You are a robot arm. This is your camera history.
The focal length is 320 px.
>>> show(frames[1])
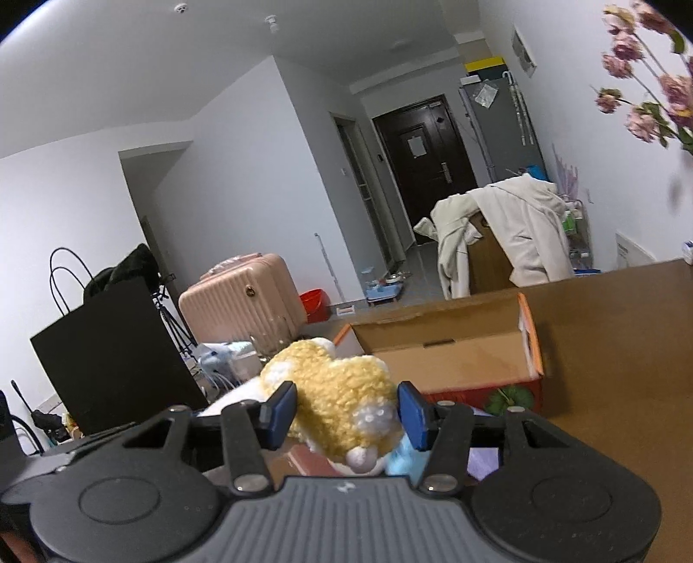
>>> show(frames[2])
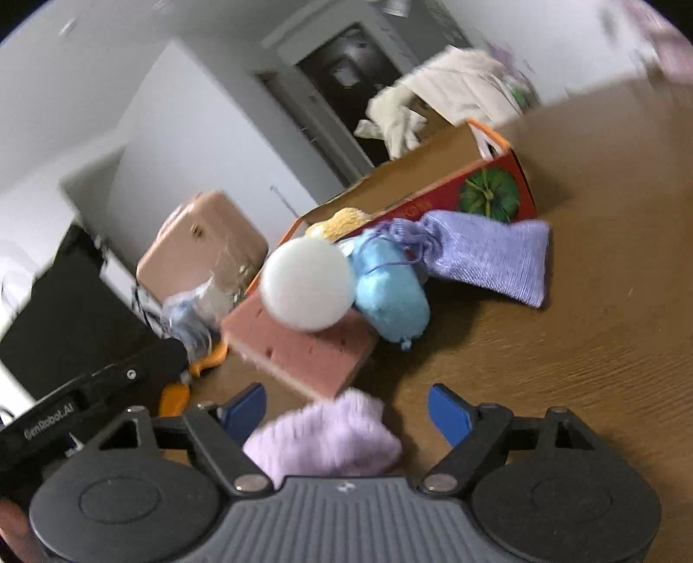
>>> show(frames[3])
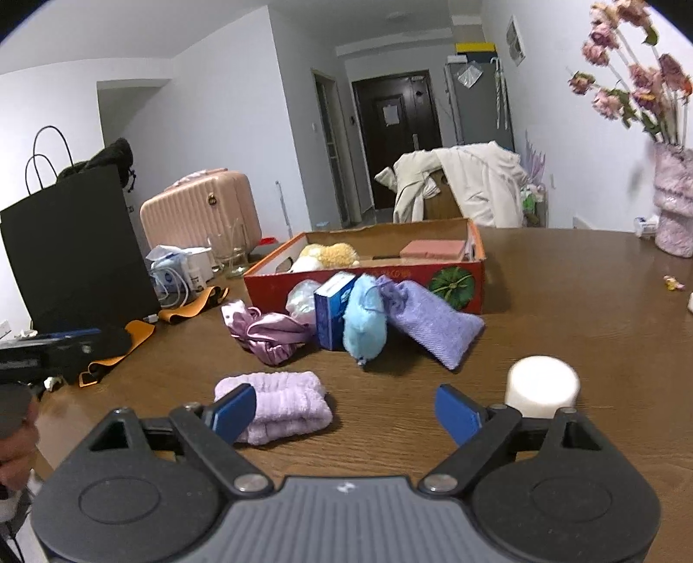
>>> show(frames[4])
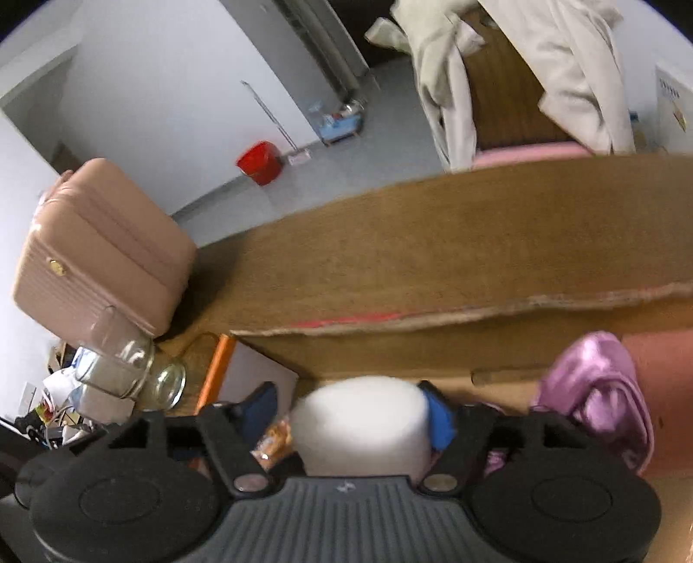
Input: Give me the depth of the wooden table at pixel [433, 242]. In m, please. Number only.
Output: 0.251
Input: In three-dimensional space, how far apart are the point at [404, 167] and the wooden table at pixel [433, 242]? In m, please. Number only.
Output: 1.645
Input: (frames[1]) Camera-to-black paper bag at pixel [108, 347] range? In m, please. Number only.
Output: 0.442
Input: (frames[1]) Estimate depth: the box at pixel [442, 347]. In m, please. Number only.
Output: 0.558
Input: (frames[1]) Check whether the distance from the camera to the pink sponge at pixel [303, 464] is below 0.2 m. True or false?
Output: False
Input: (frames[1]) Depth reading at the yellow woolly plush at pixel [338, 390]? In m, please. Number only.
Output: 0.133
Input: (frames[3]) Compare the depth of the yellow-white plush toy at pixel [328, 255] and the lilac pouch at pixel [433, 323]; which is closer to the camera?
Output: lilac pouch
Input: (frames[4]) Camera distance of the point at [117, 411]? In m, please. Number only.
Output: 0.314
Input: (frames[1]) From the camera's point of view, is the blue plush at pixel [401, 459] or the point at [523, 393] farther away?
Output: point at [523, 393]
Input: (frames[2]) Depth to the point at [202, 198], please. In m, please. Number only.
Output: 0.661
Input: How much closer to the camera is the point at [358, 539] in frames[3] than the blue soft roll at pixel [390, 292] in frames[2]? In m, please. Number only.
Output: 0.153
